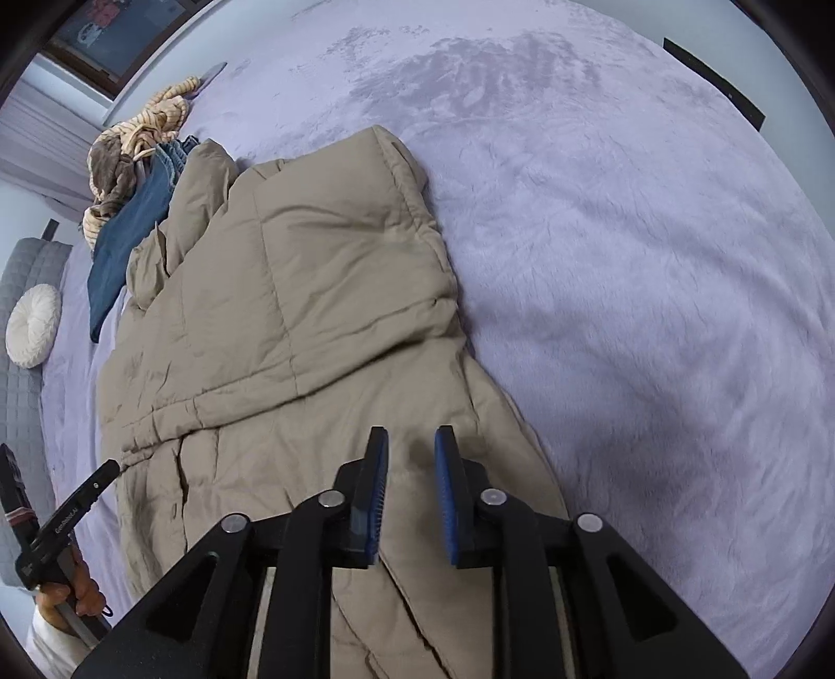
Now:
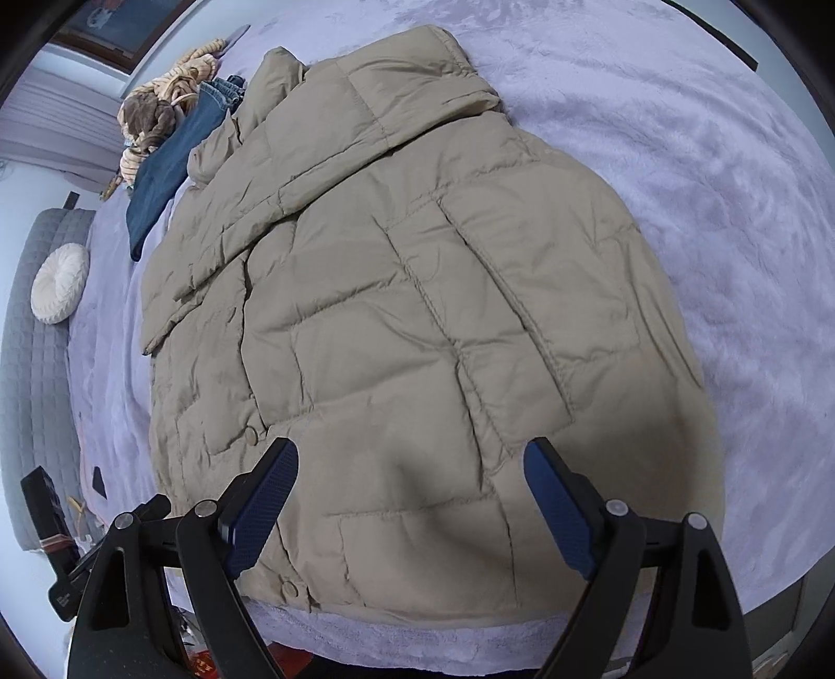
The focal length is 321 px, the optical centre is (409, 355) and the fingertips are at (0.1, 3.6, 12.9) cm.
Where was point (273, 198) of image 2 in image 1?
[190, 404]
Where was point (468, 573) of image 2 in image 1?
out of view
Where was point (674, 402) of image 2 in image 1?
out of view
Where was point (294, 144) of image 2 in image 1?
[204, 333]
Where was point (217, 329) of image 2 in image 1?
[165, 517]
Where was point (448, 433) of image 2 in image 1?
out of view
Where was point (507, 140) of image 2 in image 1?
[448, 418]
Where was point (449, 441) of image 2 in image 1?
out of view
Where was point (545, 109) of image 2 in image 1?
[521, 318]
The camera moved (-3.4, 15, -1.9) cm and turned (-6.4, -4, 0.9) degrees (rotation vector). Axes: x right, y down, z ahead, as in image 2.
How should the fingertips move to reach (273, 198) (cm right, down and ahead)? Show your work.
Same point in image 1: (190, 404)
Lens distortion: too large to triangulate
Depth by eye ~ 23.2 cm
Right of the camera ~ -11.6 cm
Down from the camera ~ -13.4 cm
Offset = (right, down, depth) - fingertips = (-11.6, -13.4, 23.2) - (0.1, 3.6, 12.9) = (-11.7, -17.0, 10.3) cm
Would the fingertips close on that exact spot? no
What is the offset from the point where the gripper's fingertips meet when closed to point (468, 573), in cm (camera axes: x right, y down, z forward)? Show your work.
Same point in image 1: out of view, so can't triangulate
Depth by eye ~ 13.9 cm
Right of the camera ~ 3.1 cm
Down from the camera ~ 11.6 cm
Offset = (right, down, depth) - fingertips = (3.1, 11.6, 13.9) - (0.1, 3.6, 12.9) = (3.0, 8.0, 1.0) cm
Would the fingertips close on that exact spot? no
